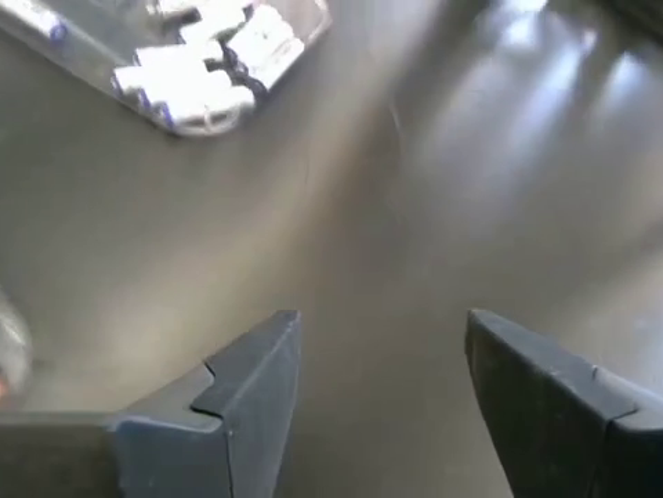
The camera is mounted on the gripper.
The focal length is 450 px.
Query: Let me know the depth of pixel column 185, row 280. I need it in m. Answer in a sentence.
Result: I'd estimate 0.188 meters.
Query: Looking at this photo, is pixel column 87, row 72 or pixel column 65, row 363 farther from where the picture was taken? Answer in a sentence.
Result: Pixel column 87, row 72 is the more distant one.
Query: Measure how far pixel column 239, row 201 and pixel column 185, row 280 are from each other. I need it in m. Tell me briefly.
Result: Straight line: 0.045 meters.
